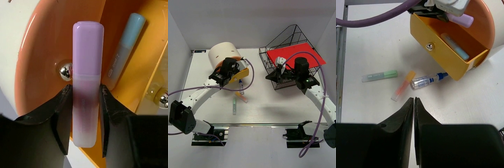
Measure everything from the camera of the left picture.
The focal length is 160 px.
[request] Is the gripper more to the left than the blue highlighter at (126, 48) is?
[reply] Yes
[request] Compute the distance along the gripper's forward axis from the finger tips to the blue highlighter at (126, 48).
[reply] 84 millimeters
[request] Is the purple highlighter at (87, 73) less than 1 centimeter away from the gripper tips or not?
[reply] No
